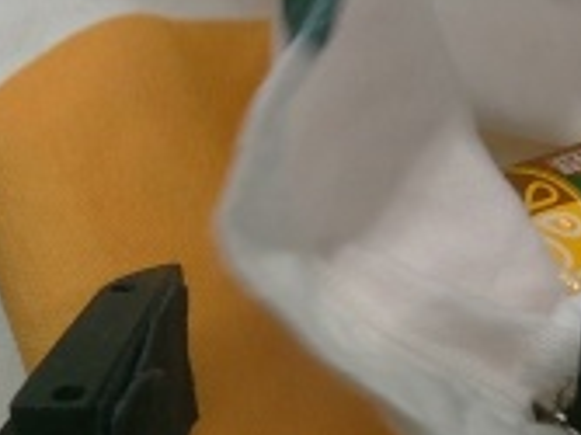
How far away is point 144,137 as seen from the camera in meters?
0.125

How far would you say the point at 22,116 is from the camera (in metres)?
0.115

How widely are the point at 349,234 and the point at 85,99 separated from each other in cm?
4.8

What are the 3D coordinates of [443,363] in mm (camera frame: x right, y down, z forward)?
(20, 20, 99)

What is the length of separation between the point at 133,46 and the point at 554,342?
3.40 inches

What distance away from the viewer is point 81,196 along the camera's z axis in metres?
0.110

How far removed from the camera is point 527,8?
0.203m

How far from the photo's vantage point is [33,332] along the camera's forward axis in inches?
3.82

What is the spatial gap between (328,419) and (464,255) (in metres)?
0.037

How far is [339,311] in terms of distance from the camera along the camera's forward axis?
10.0 cm

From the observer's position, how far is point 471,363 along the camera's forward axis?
0.329 feet

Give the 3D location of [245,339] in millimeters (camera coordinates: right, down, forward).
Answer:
(-6, 17, 105)

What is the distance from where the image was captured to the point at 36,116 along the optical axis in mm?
116

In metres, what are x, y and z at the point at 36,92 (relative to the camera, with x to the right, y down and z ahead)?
(-0.039, -0.019, 0.119)

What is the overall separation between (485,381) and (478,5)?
0.132 metres

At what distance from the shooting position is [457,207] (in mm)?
128
